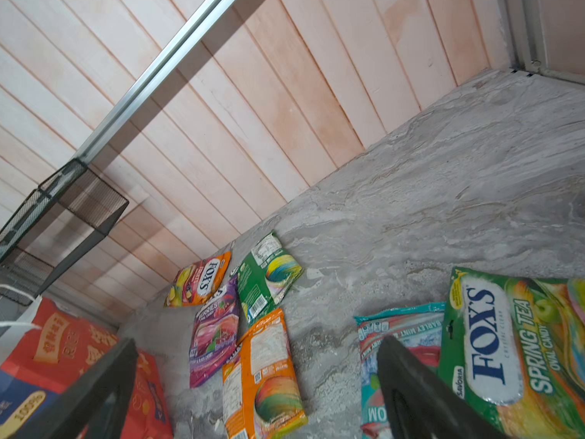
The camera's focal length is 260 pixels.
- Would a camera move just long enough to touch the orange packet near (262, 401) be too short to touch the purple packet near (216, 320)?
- yes
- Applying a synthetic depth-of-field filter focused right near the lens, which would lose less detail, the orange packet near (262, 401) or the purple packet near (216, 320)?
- the orange packet
